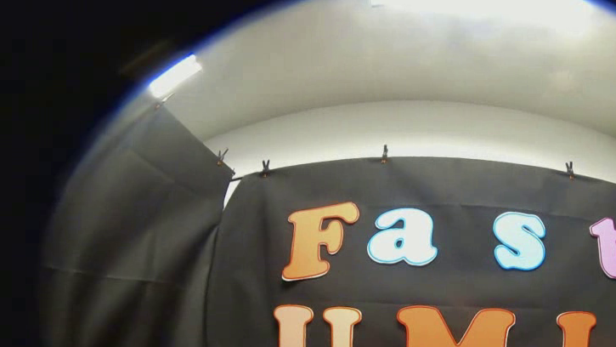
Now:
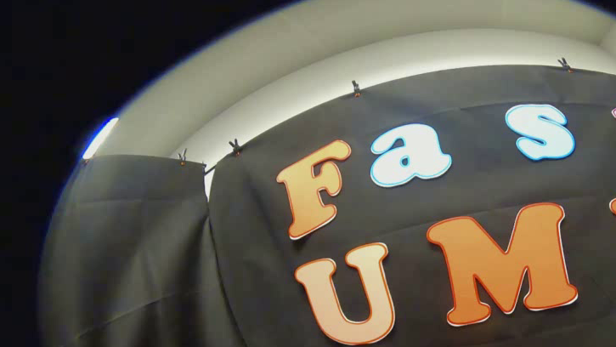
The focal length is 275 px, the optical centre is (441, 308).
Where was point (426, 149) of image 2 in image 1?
[420, 237]
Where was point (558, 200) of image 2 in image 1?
[514, 308]
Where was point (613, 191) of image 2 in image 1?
[563, 306]
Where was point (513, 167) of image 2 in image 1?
[485, 272]
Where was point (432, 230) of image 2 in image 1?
[403, 312]
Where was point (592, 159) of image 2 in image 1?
[555, 274]
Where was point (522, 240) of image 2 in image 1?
[474, 337]
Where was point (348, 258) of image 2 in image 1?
[326, 314]
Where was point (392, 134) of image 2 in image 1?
[397, 214]
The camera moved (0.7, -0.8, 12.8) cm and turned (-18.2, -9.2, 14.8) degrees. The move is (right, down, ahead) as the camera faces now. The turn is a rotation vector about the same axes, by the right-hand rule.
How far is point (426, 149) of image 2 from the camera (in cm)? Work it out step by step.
Same point in image 1: (420, 237)
Lens distortion: too large to triangulate
Depth by eye ≈ 67.6 cm
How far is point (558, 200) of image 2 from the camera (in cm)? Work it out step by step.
Same point in image 1: (514, 308)
Lens distortion: too large to triangulate
Depth by eye ≈ 65.8 cm
